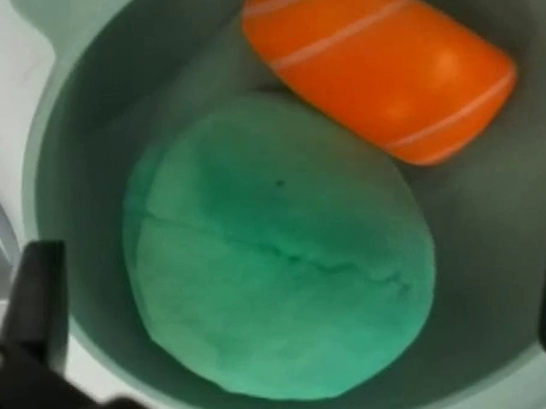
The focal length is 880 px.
the unstowed green sponge at pixel (280, 259) distance to camera: 16.1 centimeters
pixel (389, 215) ↔ the unstowed green sponge at pixel (280, 259) distance: 2.5 centimeters
pixel (403, 319) camera distance: 17.5 centimeters
pixel (167, 299) distance from lens: 17.2 centimeters
